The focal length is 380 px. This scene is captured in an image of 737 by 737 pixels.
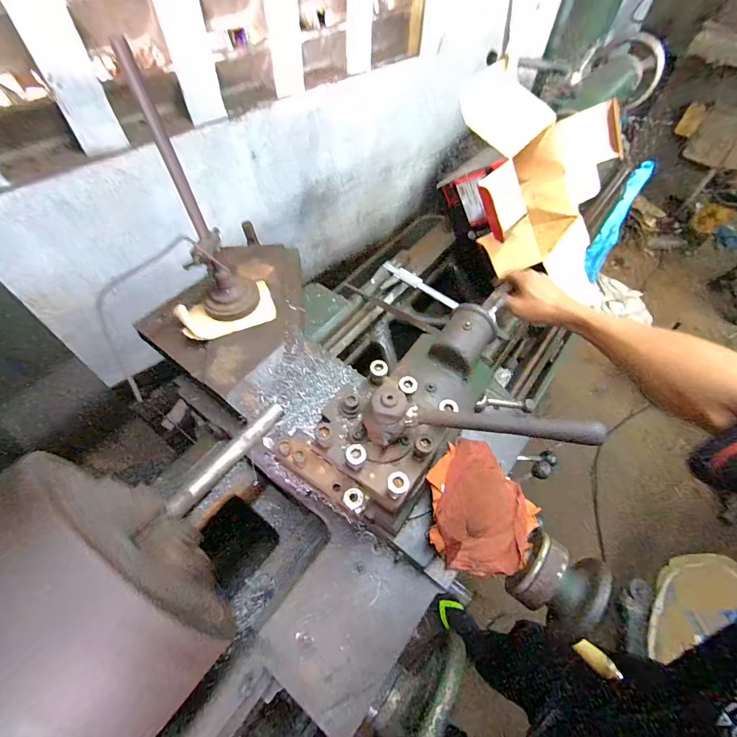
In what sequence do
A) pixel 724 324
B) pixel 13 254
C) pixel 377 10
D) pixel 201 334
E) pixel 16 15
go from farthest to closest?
pixel 724 324 → pixel 377 10 → pixel 13 254 → pixel 16 15 → pixel 201 334

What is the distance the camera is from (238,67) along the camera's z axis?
1.142 meters

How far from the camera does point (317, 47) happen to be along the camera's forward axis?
125.9 centimetres

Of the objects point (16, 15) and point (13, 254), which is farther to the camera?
point (13, 254)

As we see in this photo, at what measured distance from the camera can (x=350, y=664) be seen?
1.404ft

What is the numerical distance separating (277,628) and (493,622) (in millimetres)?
294

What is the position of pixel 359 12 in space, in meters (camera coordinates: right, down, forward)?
(-0.032, -1.200, 1.271)

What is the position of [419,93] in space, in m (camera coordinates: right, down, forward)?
(0.219, -1.183, 1.623)

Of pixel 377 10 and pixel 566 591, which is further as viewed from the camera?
pixel 377 10

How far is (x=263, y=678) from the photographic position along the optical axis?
1.386 feet

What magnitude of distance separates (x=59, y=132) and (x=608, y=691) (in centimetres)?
158.0

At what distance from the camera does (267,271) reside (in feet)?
2.198

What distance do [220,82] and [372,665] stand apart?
1.455 m

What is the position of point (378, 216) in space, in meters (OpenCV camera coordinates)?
(0.054, -0.821, 2.032)

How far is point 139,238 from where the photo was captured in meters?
1.221

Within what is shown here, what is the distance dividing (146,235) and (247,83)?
579 millimetres

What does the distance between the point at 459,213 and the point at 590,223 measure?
42.5 centimetres

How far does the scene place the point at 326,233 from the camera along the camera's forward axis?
186.3cm

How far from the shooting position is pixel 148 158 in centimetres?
113.5

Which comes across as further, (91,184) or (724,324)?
(724,324)

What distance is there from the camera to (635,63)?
971 millimetres

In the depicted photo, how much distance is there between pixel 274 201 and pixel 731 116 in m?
2.357

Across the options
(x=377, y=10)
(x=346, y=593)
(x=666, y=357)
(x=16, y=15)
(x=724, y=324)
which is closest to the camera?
(x=666, y=357)
